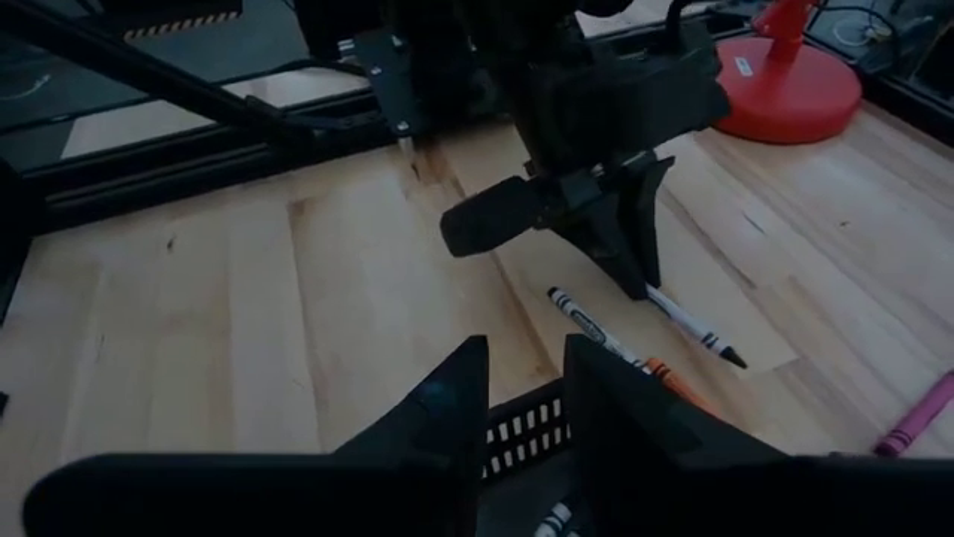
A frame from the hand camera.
[request] how far ahead of the gripper tips is the crayon located at (683, 319) along its axis
Answer in cm. A rough figure will do. Tell me briefly.
[reply] 17 centimeters.
[request] Is 20 centimeters more than the distance from the fingertips to the black basket located at (528, 431)? True or false?
[reply] true
[request] Looking at the image, how far left or right of the fingertips is the crayon located at (683, 319)? Answer in cm. A rough figure will do. Tell me briefly.
[reply] Approximately 11 centimeters right.
